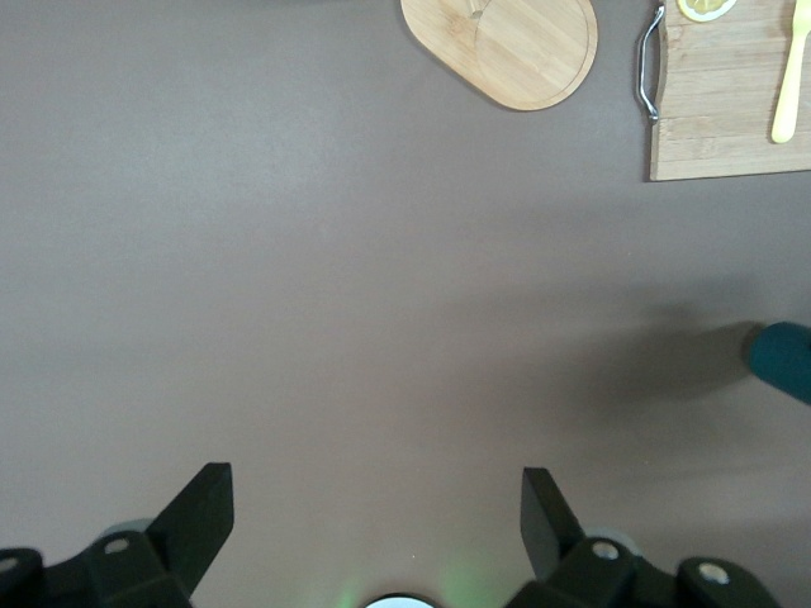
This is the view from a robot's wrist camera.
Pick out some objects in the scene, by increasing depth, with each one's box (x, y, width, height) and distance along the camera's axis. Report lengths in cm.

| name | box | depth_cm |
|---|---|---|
| rectangular wooden cutting board | [650, 0, 161, 181] | 51.3 |
| round wooden board | [402, 0, 196, 110] | 51.3 |

